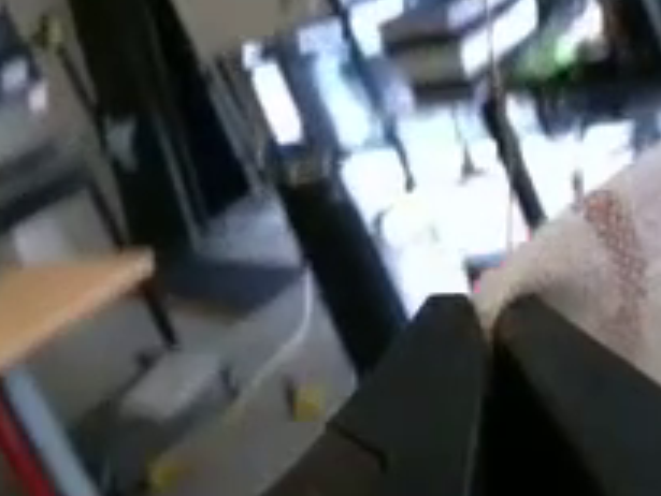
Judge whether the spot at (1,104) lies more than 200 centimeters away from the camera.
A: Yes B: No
A
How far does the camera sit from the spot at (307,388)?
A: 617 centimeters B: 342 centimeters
B
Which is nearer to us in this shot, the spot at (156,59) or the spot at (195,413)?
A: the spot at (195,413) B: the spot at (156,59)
A
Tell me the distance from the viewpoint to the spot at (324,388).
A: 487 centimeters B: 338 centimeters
B
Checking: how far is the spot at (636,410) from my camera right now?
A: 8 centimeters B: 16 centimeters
A
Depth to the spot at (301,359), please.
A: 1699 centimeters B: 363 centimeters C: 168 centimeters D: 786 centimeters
B
